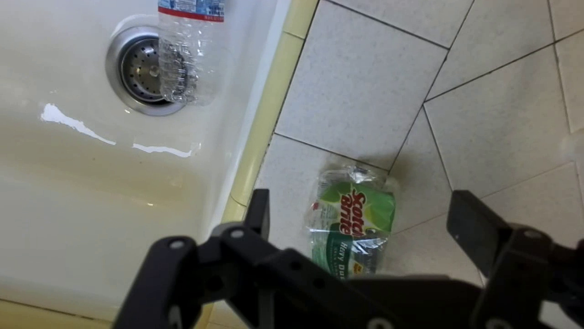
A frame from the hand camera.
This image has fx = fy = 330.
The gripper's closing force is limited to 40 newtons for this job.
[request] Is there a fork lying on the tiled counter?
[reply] No, there is no fork on the counter.
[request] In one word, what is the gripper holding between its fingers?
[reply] Nothing
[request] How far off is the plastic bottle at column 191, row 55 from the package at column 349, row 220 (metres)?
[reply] About 0.28 m.
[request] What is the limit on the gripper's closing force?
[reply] 40 newtons
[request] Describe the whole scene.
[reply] A white sink with a metal drain is on the left, with a clear plastic bottle lying in it. To the right is a pale tiled counter with yellow edge tiles, where a green Scotch-Brite package rests. The dark fingers of an open gripper reach in from the bottom on either side of the package.
